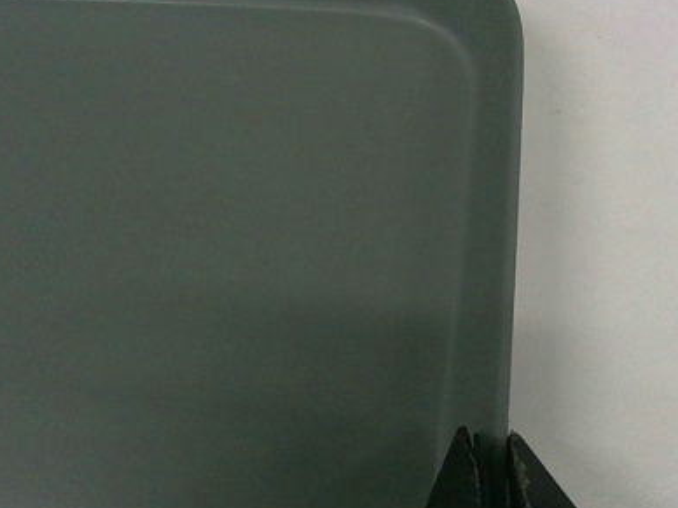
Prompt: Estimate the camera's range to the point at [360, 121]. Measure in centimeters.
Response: Roughly 14.1 cm.

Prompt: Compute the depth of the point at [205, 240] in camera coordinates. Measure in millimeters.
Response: Roughly 133 mm.

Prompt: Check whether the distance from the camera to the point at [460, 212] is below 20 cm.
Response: Yes.

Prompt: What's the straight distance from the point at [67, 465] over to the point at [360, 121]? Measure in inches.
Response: Roughly 3.2 in.

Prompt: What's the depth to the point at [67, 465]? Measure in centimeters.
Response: Roughly 11.2 cm.

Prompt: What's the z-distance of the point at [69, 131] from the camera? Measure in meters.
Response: Roughly 0.149 m.

